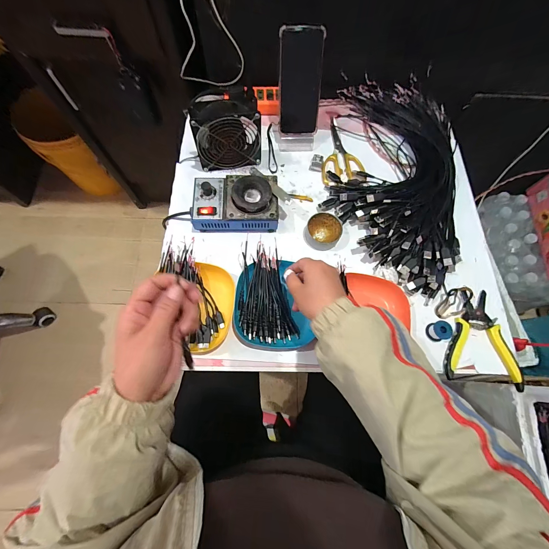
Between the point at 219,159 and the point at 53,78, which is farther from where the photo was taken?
the point at 53,78

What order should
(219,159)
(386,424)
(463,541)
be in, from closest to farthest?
(463,541) < (386,424) < (219,159)

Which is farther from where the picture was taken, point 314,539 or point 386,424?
point 386,424

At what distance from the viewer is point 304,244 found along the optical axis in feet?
1.65

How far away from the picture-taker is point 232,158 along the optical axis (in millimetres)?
525

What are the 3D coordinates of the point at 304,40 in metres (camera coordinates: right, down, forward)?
(0.051, -0.401, 0.466)

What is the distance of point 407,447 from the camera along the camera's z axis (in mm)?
278

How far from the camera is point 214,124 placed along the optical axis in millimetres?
460

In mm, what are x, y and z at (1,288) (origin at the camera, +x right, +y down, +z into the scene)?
(-947, 47, 943)

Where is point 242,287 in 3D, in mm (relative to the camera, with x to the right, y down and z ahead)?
(-52, 21, 440)

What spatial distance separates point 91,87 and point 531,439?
3.602ft

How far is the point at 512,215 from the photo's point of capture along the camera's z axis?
0.90 metres

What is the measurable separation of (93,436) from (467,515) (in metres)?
0.33

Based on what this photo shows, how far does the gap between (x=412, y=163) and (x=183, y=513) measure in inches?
25.45

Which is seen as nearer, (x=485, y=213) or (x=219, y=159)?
(x=219, y=159)

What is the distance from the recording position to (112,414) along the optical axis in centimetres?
24.6

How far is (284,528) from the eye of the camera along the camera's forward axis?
8.88 inches

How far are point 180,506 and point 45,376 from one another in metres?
0.95

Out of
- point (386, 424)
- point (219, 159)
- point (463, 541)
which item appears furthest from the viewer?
point (219, 159)

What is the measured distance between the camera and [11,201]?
106.8cm

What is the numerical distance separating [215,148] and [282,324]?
0.34m

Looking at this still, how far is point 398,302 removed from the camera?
0.44 m

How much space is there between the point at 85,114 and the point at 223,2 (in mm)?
458
